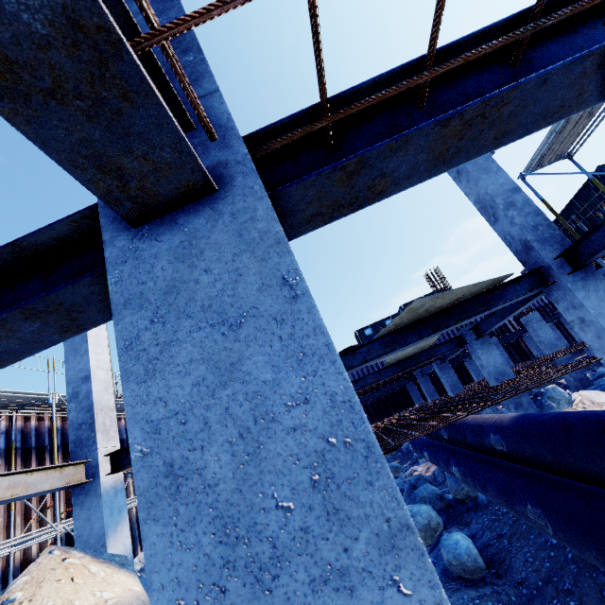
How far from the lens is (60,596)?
2.46 m

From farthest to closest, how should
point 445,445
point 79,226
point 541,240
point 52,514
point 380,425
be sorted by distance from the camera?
point 380,425, point 52,514, point 445,445, point 541,240, point 79,226

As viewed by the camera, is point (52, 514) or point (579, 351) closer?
point (52, 514)

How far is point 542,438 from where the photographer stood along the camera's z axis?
3453 millimetres

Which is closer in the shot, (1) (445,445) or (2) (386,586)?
(2) (386,586)

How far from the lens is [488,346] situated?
1001cm

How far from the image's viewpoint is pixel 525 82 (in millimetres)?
1160

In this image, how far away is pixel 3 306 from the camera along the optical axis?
1.43 m

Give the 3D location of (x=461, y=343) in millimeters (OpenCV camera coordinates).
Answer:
(5500, 1420, 10445)

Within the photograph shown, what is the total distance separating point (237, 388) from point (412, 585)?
554 mm

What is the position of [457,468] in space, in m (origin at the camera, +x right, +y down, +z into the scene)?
(3.28, 3.52, 6.43)

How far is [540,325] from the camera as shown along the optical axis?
14.6 m

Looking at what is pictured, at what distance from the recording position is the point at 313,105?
4.34 ft

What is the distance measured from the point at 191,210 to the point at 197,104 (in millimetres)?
355

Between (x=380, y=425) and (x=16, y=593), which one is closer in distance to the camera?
(x=16, y=593)

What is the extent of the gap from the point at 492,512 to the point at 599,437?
6.09 metres

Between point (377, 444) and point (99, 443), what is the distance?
287 inches

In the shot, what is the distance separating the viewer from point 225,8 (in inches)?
32.1

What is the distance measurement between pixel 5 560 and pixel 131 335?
1340 cm

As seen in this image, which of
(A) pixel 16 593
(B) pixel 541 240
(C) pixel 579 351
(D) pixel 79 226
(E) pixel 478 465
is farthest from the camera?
(C) pixel 579 351

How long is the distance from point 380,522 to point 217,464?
1.30ft

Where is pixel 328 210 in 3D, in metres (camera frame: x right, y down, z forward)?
(0.12, -0.42, 1.39)

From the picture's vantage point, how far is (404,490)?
1293 centimetres
